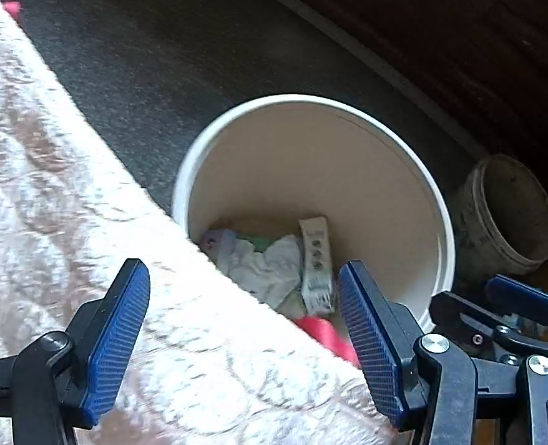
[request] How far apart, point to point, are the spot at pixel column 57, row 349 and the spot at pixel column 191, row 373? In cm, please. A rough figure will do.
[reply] 8 centimetres
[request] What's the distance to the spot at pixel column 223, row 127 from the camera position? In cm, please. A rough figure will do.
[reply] 33 centimetres
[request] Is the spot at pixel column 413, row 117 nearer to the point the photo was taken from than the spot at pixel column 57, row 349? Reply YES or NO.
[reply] NO
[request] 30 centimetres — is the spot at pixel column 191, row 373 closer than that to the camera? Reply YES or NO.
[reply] YES
